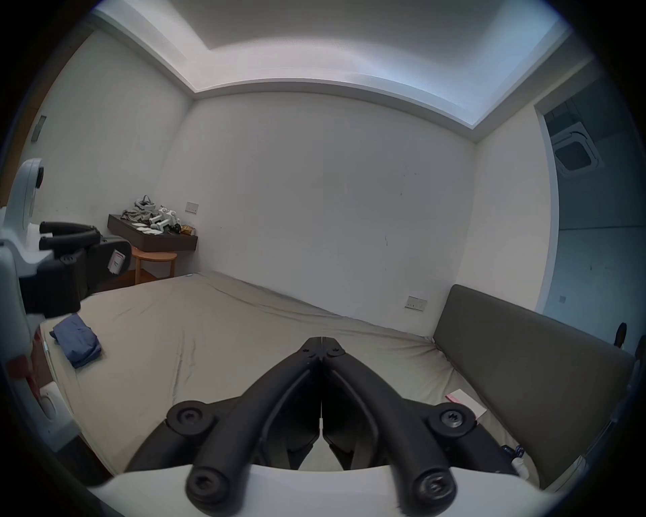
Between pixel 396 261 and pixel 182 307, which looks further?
pixel 396 261

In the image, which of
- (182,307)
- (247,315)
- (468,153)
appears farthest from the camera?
(468,153)

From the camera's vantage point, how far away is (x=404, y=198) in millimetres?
1343

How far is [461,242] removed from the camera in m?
1.30

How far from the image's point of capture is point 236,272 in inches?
60.16

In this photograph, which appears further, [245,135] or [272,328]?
[245,135]

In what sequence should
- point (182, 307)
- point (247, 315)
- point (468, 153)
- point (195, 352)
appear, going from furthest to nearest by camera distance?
1. point (468, 153)
2. point (247, 315)
3. point (182, 307)
4. point (195, 352)

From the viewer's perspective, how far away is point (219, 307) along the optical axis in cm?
96.9

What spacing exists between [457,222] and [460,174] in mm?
442

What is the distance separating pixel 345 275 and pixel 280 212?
2.310ft

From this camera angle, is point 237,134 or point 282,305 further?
point 237,134

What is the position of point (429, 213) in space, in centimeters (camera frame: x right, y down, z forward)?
(84.0, -35.4, 132.7)

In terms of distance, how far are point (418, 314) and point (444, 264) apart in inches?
17.82

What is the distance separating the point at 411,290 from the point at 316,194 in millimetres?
1057

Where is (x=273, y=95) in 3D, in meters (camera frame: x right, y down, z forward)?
(-0.492, -1.630, 1.398)

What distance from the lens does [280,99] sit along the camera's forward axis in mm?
1395

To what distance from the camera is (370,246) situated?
4.573ft

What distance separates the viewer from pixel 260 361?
66.5 cm

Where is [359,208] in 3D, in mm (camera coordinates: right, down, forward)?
(274, -379, 1387)

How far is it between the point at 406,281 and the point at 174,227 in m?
1.99

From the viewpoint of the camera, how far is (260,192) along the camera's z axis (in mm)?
1466

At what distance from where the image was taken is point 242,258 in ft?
4.97

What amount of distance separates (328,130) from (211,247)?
1459 millimetres
